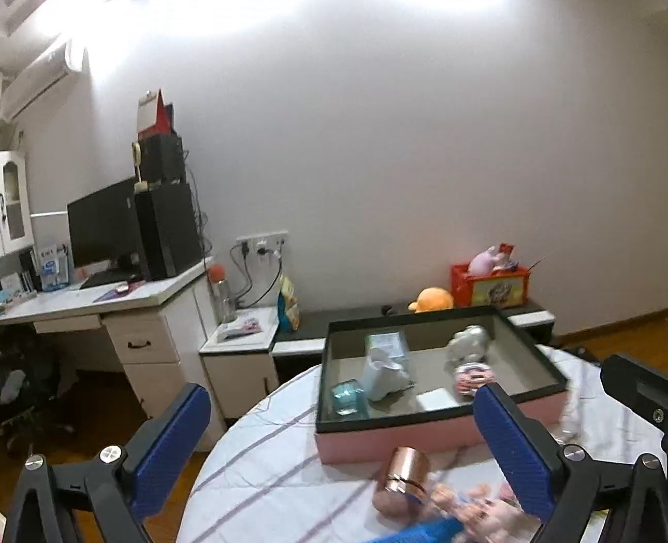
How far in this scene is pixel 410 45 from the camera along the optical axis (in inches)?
46.05

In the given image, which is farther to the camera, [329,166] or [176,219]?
[329,166]

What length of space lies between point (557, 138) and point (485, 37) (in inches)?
24.72

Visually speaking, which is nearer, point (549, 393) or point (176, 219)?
point (549, 393)

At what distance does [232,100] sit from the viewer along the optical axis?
125.4 cm

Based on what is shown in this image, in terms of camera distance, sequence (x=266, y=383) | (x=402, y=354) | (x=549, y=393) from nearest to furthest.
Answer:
1. (x=549, y=393)
2. (x=402, y=354)
3. (x=266, y=383)

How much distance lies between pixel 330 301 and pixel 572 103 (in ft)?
5.612

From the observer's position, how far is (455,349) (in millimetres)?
408

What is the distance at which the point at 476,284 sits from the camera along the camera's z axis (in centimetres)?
123.2

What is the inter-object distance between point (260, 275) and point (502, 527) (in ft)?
4.529

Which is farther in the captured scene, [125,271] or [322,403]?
[125,271]

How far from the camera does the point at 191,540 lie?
0.187 m

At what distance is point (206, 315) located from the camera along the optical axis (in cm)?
127.4

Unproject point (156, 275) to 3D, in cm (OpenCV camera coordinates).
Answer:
(-69.9, 0.8, 111.9)

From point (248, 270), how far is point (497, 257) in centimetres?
111.4

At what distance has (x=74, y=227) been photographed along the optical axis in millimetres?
1247

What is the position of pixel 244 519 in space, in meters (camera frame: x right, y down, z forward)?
(-0.083, 0.222, 0.216)

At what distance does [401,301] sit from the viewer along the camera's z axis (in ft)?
4.848

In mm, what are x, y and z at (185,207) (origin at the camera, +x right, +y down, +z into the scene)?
(-635, -281, 1245)

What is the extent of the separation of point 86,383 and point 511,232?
2.808 metres

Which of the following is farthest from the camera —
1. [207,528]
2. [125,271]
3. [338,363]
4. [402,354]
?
[125,271]

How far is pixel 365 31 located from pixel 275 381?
5.153 ft

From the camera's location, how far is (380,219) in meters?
1.385
